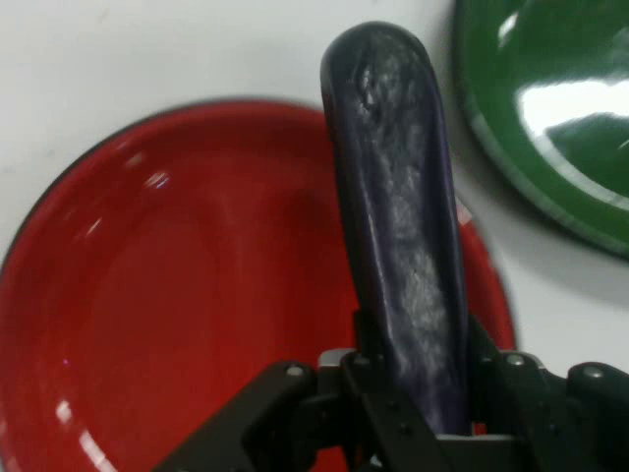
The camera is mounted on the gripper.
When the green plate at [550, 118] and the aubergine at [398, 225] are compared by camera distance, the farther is the green plate.
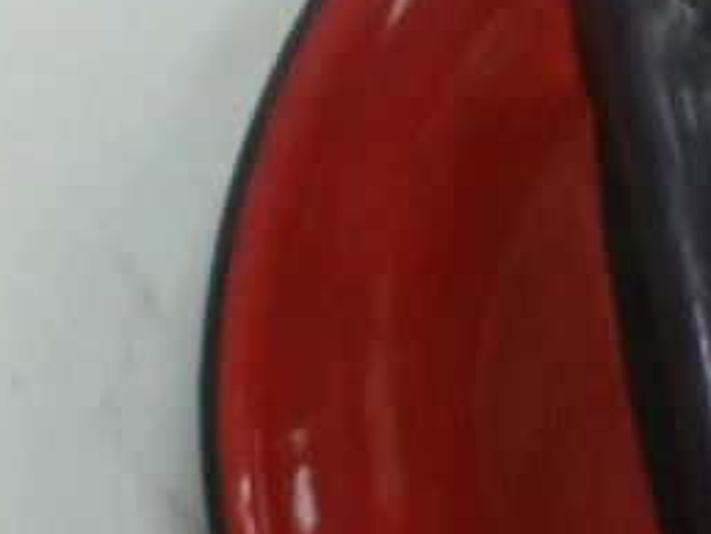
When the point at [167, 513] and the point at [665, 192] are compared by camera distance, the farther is the point at [167, 513].
